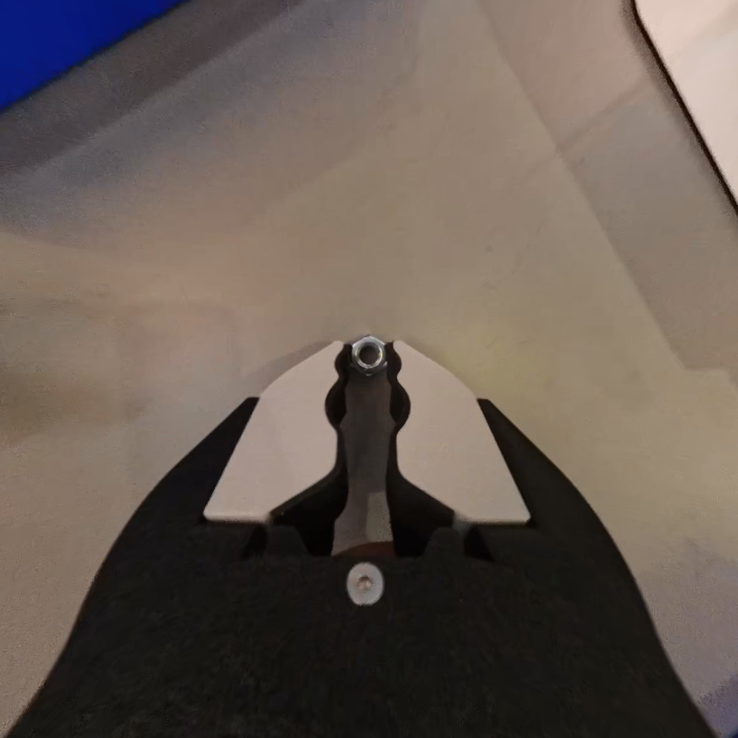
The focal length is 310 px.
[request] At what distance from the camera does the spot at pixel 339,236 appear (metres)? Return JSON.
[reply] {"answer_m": 0.147}
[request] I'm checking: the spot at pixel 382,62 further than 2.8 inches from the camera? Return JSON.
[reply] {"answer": true}
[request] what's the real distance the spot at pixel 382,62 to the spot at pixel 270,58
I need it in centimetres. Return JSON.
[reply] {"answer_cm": 5.1}
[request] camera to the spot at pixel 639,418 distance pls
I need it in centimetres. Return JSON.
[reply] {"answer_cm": 16.3}
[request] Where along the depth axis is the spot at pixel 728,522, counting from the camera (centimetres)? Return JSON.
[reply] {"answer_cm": 16.9}
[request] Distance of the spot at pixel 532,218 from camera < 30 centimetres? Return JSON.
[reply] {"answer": true}
